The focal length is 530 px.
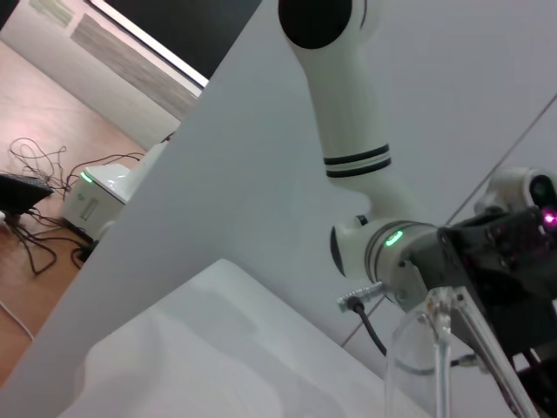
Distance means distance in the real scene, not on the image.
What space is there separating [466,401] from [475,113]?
0.406m

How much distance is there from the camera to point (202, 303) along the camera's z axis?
0.605 metres

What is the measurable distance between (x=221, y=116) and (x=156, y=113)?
291.8 cm

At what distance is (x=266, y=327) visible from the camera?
66.6 cm

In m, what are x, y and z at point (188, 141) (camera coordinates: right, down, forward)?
(-0.139, -0.101, 0.764)

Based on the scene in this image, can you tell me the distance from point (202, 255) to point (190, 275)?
3.8cm

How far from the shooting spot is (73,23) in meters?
3.757

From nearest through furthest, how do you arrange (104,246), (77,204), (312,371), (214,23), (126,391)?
(126,391), (312,371), (104,246), (77,204), (214,23)

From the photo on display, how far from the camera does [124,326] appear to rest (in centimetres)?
47.2

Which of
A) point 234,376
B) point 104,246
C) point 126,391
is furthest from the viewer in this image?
point 104,246

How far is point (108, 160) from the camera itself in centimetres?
271.2

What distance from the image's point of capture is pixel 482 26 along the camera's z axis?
2.260ft

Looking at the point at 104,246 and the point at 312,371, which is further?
the point at 104,246

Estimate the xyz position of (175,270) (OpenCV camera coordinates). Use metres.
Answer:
(-0.167, 0.091, 0.806)

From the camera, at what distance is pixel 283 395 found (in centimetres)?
55.5

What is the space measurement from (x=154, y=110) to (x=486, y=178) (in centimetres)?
312.5

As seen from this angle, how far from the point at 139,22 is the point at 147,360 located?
3.790 m

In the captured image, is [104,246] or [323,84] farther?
[104,246]

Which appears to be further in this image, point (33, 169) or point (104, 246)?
point (33, 169)

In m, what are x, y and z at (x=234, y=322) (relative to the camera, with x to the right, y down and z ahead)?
(-0.059, 0.131, 0.620)

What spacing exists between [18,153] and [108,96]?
4.017 ft

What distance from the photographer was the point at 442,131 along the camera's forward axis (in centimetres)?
71.0

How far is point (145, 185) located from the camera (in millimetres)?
791
